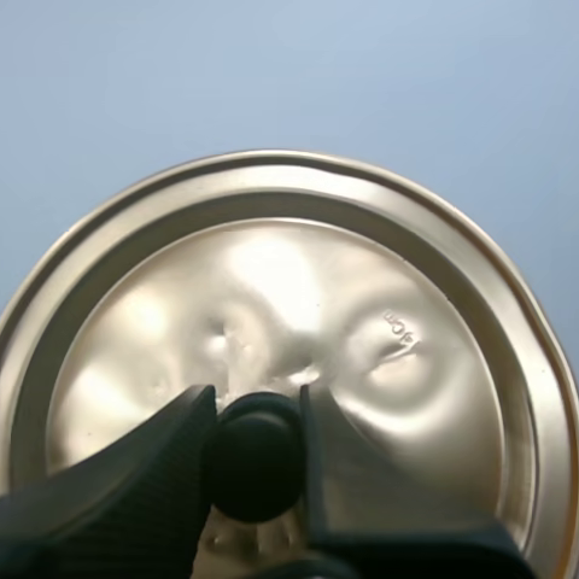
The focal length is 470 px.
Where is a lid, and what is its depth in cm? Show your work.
Pixel: (258, 270)
Opposite edges: (5, 312), (574, 382)
Span in the image = sqrt((574 - 5)^2 + (382 - 312)^2) = 573 px
Actual span: about 16.8 cm
Depth = focal length * actual span / span in the image = 470 * 16.8 / 573 = 13.8 cm
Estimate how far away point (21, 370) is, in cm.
13.9
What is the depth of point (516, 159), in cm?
17.9
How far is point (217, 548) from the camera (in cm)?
12.6
